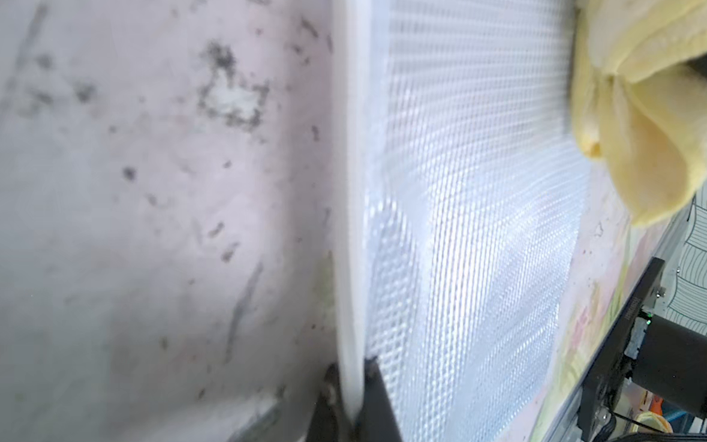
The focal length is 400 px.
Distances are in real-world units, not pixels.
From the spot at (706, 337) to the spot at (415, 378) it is 36 cm.
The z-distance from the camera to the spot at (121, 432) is 6 cm.
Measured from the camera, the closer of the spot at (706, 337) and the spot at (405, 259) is the spot at (405, 259).
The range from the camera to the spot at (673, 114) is 11 cm.
